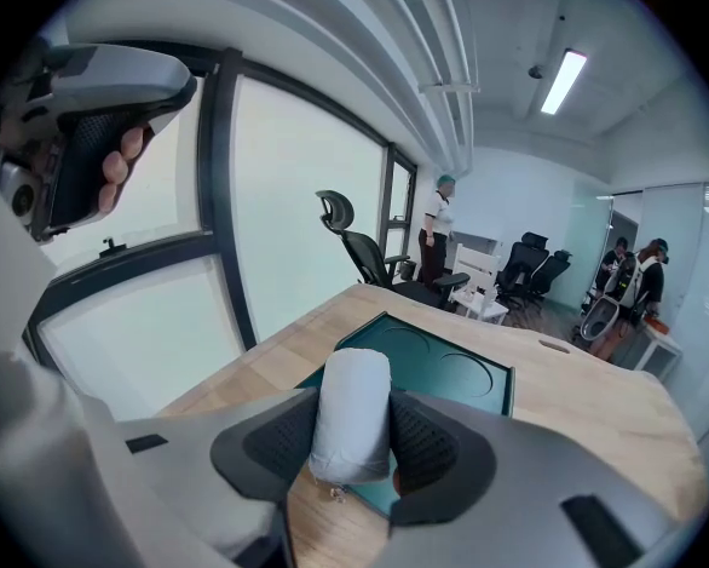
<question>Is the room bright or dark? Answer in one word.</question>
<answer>Bright</answer>
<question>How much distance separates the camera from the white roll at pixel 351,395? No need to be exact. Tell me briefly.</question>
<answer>It's roughly 92 mm from the lens.</answer>
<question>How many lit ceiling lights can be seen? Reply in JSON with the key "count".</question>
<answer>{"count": 1}</answer>
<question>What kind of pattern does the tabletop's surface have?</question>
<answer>It has a light wood-grain pattern with visible plank-like sections.</answer>
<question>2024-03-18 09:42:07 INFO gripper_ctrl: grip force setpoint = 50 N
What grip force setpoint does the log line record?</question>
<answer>50 N</answer>
